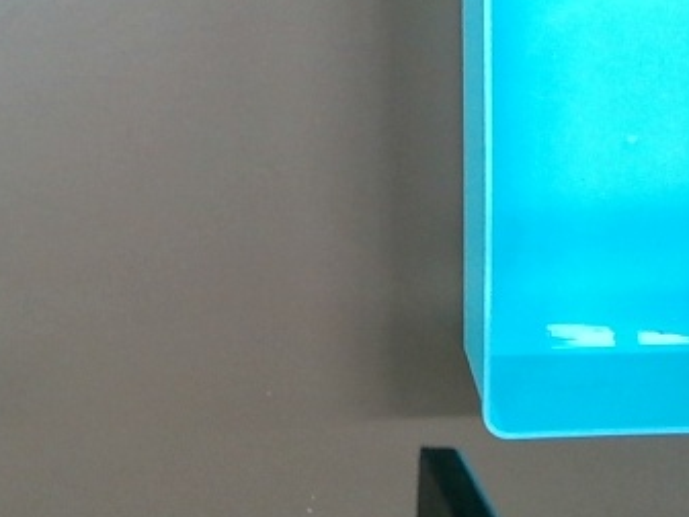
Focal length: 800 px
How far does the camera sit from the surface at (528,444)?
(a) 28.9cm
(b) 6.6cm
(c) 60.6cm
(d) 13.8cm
c
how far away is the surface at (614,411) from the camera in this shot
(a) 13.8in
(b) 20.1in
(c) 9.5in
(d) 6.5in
b
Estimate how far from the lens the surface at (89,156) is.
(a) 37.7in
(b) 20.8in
b
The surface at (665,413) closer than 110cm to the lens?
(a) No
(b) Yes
b
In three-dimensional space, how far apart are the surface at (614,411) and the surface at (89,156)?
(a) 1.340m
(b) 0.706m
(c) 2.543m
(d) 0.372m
d
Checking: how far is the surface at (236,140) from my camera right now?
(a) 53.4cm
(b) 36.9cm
a
